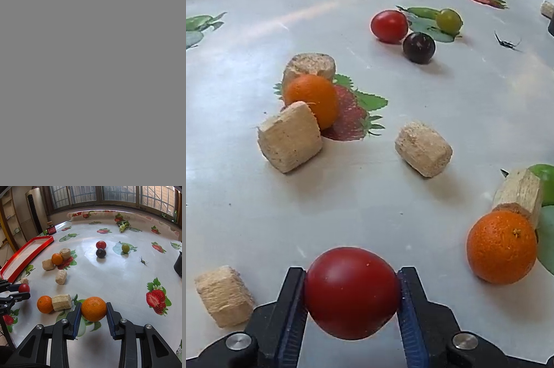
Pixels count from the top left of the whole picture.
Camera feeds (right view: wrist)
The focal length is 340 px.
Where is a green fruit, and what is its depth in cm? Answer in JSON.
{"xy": [448, 19], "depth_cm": 30.8}
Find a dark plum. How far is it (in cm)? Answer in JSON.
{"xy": [419, 46], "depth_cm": 26.3}
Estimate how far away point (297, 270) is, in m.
0.117
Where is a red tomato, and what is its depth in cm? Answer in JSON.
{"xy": [352, 292], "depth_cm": 10.2}
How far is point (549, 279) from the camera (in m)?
0.160
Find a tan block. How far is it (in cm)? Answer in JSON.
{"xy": [519, 193], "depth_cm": 16.2}
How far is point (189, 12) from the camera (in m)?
0.326
